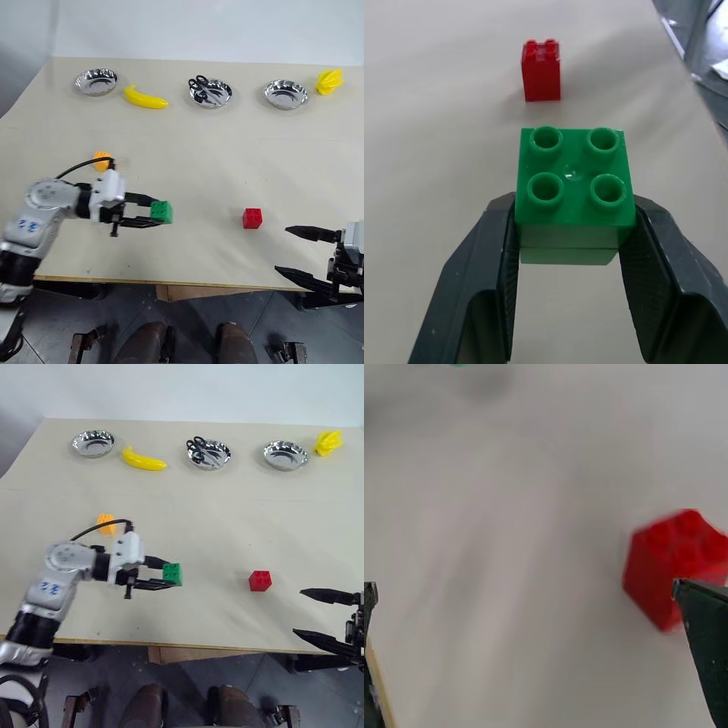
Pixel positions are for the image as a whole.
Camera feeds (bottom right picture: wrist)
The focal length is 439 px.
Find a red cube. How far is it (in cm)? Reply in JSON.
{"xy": [674, 566], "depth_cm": 17.6}
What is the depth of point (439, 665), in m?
0.20
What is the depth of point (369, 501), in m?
0.27
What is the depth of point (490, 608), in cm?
21.4
